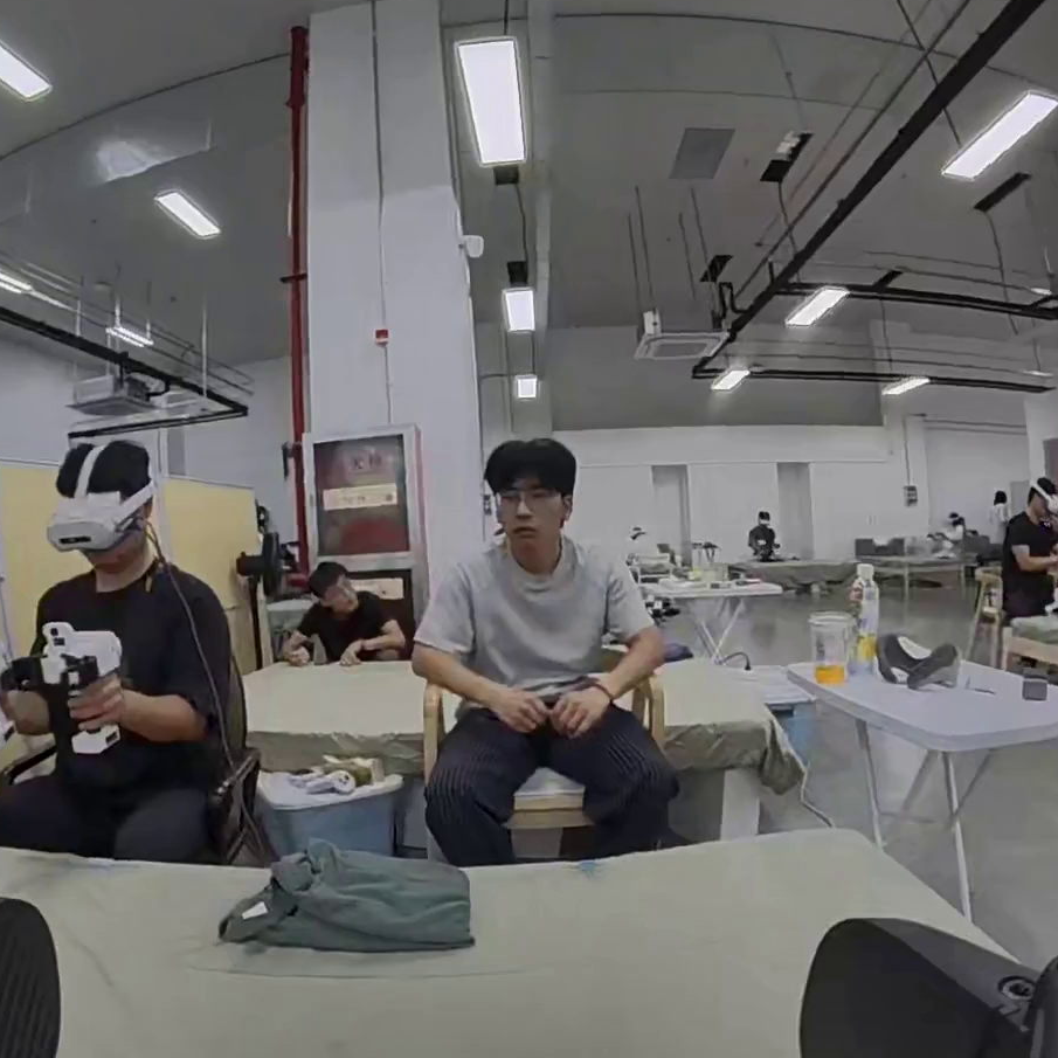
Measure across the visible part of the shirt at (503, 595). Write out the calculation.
True size ≈ 41.5 cm
Edge pixels: (448, 572), (605, 639)
Apparent size = √((605 − 448)² + (639 − 572)²) = 171 px
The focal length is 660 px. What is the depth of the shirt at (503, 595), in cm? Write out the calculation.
Depth = focal length × true size ÷ apparent size = 660 × 41.5 ÷ 171 = 160.2 cm
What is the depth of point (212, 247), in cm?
764.4
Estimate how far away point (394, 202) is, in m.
3.96
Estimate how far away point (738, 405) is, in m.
9.24
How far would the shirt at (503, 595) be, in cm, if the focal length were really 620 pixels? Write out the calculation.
Depth = focal length × true size ÷ apparent size = 620 × 41.5 ÷ 171 = 150.5 cm
